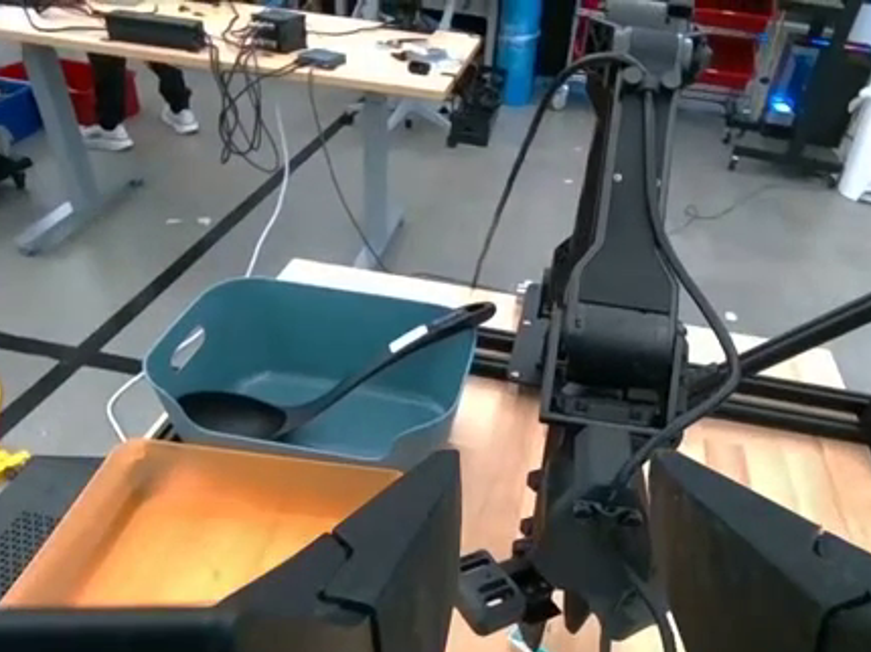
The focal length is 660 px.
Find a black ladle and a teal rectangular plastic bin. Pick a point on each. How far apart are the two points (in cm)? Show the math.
Black ladle: at (233, 414), depth ≈ 63.3 cm
Teal rectangular plastic bin: at (292, 335), depth ≈ 70.7 cm
Gap across the image ≈ 8.7 cm
Depth gap = 70.7 − 63.3 = 7.4 cm
Straight-line distance = √(gap across the image² + depth gap²) = √(8.7² + 7.4²) = 11.4 cm
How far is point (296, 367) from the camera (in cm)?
72.5
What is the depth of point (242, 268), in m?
2.534
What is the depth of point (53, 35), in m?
1.914
